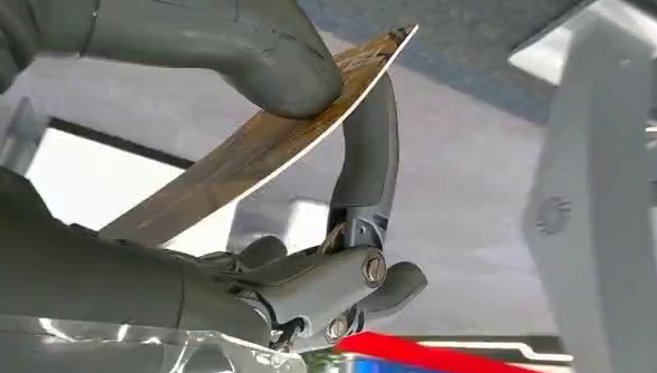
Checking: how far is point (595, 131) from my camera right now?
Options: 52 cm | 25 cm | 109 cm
109 cm
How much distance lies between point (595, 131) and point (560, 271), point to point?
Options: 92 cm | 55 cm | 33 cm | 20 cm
33 cm
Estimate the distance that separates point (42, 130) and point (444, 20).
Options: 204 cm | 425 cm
204 cm
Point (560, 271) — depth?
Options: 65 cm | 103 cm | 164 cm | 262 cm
103 cm
